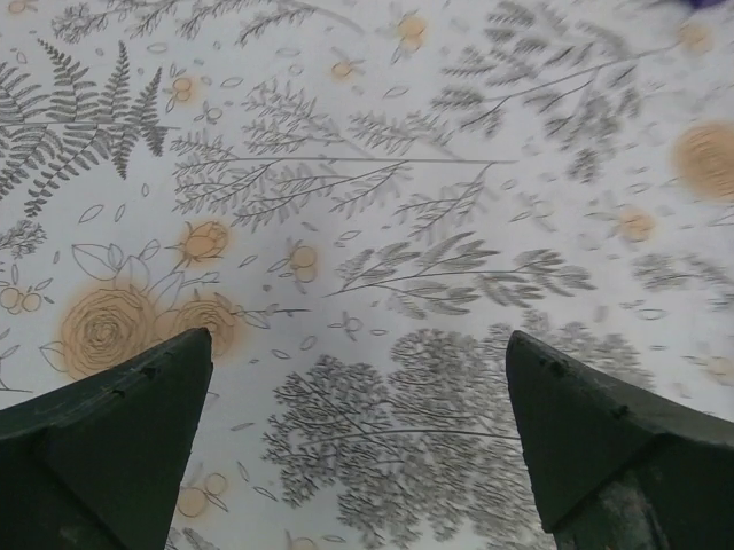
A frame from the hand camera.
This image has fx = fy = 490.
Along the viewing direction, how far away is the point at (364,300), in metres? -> 0.208 m
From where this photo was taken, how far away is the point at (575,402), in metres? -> 0.100 m
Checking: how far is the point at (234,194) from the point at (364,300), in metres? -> 0.078 m
